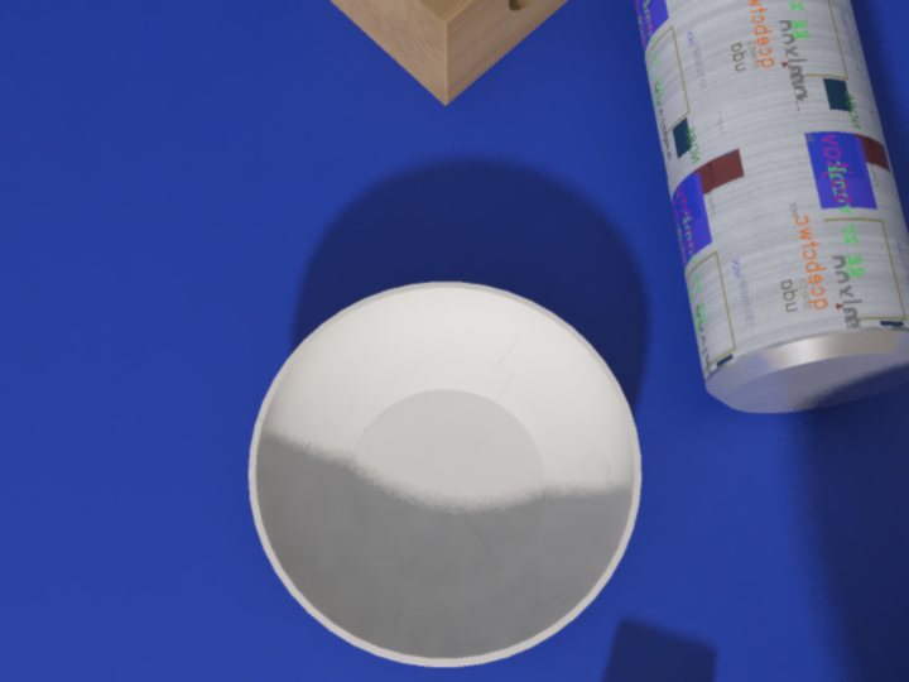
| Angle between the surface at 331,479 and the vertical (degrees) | 65 degrees |
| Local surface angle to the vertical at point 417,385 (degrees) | 66 degrees |
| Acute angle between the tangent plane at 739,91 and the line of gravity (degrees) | 64 degrees |
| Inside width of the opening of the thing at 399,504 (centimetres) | 9 cm |
